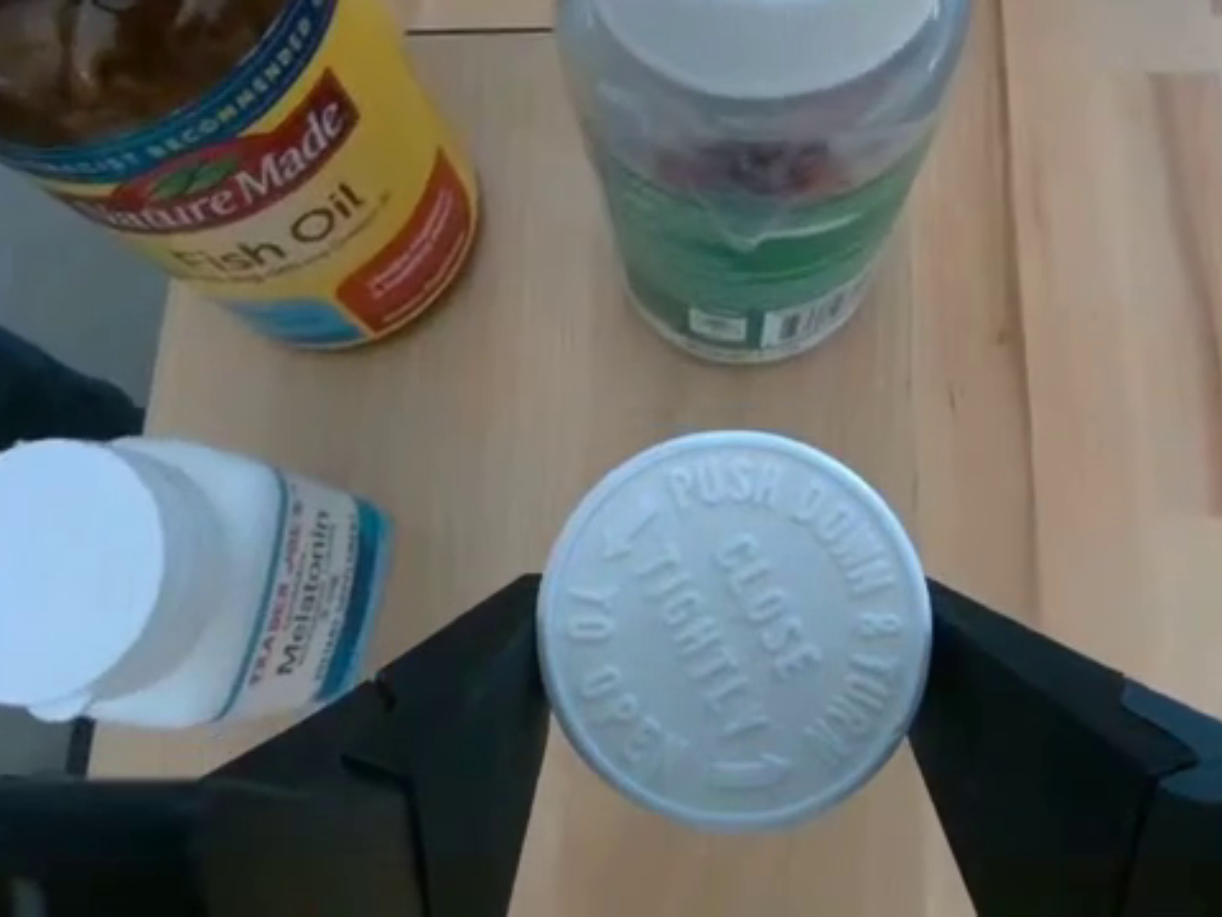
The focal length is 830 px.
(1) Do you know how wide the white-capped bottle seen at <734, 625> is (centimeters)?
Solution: 4 cm
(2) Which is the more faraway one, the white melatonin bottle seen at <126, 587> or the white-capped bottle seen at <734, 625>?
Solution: the white melatonin bottle
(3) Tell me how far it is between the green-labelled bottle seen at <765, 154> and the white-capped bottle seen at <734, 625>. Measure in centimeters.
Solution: 7 cm
